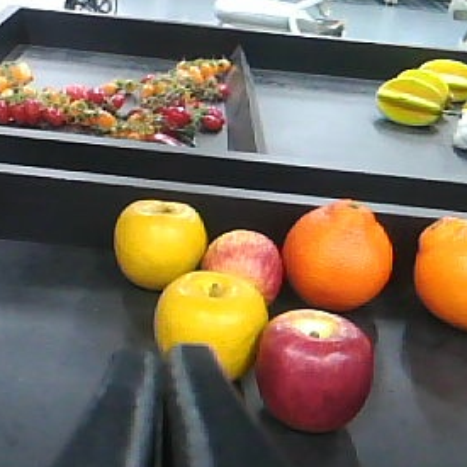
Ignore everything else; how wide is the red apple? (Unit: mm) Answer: 77
